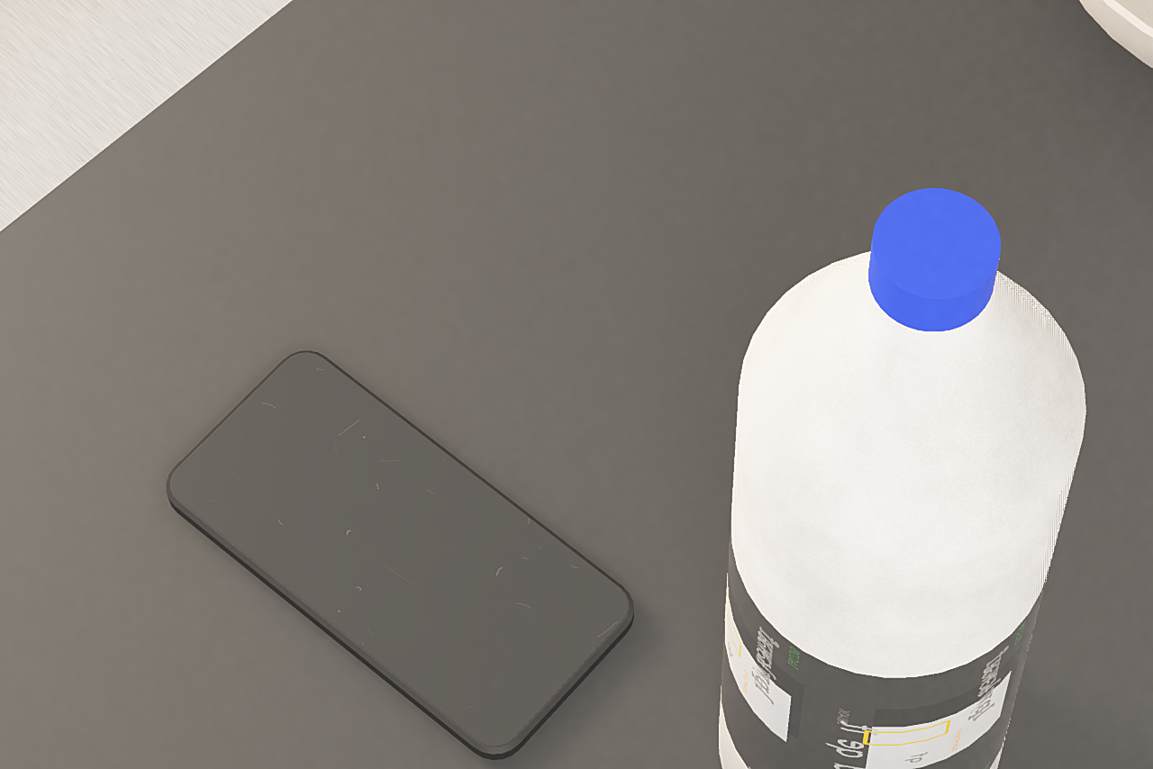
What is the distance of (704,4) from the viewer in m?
1.198

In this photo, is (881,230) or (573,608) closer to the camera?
(881,230)

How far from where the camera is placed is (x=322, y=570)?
1.089 meters

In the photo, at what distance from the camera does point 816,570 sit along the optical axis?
2.843ft

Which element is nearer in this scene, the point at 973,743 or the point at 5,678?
the point at 973,743

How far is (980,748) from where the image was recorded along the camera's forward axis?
0.986 metres

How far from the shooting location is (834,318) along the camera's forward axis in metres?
0.825

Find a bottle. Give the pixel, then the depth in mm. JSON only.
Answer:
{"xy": [894, 502], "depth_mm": 833}

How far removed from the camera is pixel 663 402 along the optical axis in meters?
1.124

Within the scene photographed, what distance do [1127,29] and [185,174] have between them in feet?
1.061

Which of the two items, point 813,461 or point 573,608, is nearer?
point 813,461

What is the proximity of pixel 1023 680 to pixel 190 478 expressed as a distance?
27.6 centimetres

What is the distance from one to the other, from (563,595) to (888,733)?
16.8 centimetres

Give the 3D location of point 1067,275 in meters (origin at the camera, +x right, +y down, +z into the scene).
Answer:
(0.166, -0.037, 1.145)

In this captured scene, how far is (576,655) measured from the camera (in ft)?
3.522

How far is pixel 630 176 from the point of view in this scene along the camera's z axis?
3.823ft

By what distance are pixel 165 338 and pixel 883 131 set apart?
25.6 centimetres

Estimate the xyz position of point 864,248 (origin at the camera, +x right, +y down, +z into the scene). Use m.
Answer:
(0.098, -0.046, 1.151)
